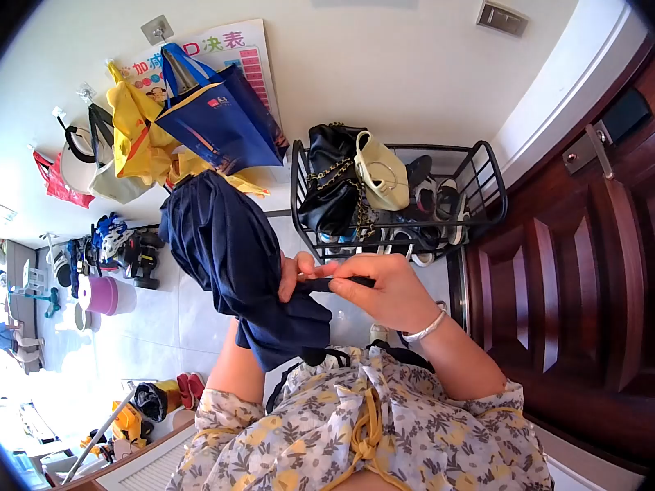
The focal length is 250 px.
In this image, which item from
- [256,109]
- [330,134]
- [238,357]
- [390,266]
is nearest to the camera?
[390,266]

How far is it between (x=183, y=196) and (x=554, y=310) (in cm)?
95.0

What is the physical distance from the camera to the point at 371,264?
0.250 m

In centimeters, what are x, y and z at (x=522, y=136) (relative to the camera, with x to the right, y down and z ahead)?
(56.8, -32.7, 51.8)

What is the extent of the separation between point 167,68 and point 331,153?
0.480 m

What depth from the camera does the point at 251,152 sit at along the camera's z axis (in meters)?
0.724

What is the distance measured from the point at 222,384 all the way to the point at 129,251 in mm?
1452

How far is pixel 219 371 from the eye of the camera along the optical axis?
0.944ft

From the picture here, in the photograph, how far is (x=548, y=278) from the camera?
577mm

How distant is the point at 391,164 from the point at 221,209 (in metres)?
0.595

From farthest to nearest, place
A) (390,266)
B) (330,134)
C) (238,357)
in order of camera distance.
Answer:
(330,134) > (238,357) > (390,266)

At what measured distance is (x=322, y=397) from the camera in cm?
25.5

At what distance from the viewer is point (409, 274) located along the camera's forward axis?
241mm

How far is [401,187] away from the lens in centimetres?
65.5

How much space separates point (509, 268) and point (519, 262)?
77 millimetres

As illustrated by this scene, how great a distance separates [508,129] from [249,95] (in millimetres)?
771

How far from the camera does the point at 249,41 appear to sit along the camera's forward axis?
0.373 meters

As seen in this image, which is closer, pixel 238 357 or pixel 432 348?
pixel 432 348

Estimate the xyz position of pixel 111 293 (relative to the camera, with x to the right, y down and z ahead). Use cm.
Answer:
(-173.7, 36.9, 143.1)

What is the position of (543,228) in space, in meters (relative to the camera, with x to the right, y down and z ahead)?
(0.723, -0.063, 0.611)

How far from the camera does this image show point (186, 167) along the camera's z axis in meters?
0.744

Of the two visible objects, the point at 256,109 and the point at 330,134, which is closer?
the point at 256,109

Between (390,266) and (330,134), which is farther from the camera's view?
(330,134)
